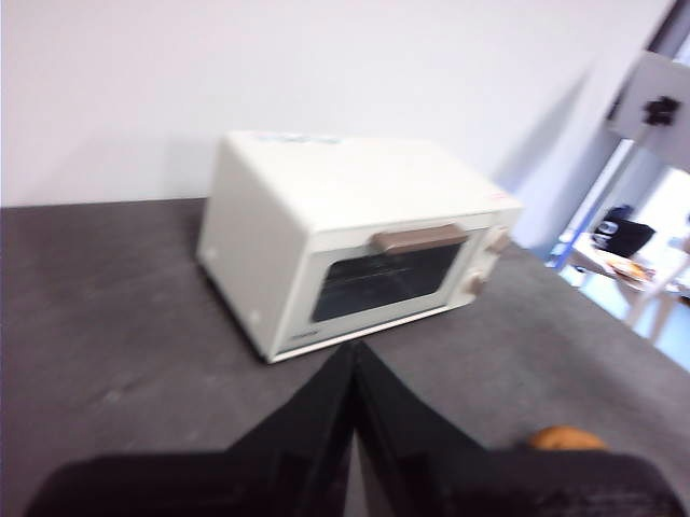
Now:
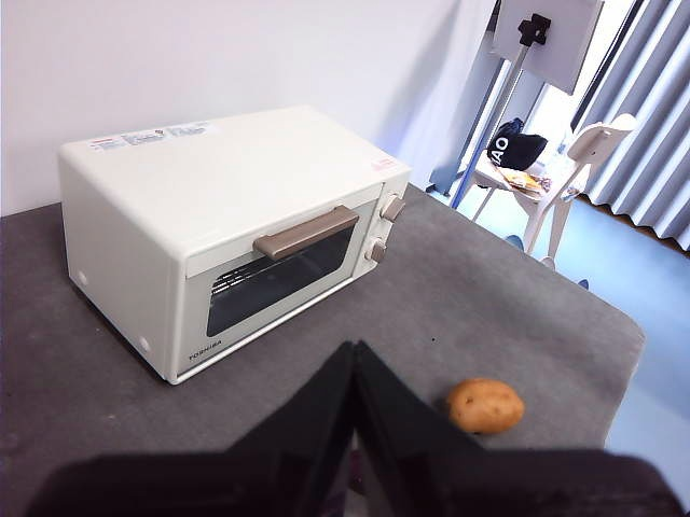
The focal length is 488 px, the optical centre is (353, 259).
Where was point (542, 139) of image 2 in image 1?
[651, 230]
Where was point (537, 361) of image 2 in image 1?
[632, 431]
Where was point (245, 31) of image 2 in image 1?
[380, 75]
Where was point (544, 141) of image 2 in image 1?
[653, 232]
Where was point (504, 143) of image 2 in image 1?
[609, 227]
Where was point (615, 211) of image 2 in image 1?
out of view
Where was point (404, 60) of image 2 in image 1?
[519, 126]
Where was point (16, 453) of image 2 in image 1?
[127, 389]
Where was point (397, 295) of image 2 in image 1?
[487, 336]
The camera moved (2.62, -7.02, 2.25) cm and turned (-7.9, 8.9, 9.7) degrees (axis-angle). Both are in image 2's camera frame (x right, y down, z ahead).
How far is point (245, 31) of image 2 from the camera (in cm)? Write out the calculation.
Same point in image 1: (380, 75)
Lens distortion: small
Corrected for the turn = (380, 75) rotated by (7.9, -8.9, -9.7) degrees = (264, -4)
Disparity in y = -4 - 31 = -35 px
Pixels from centre = -4 - 259 = -263 px
Depth = (focal length * move down - pixels from centre * move ahead) / disparity = (488 * (-7.02) - (-263) * 2.25) / (-35) = (-3425.76 - (-591.75)) / (-35) = -2834.01 / (-35) = 81.0 cm
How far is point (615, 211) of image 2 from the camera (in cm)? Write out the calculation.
Same point in image 1: out of view, so can't triangulate
Estimated depth ≈ 313.7 cm
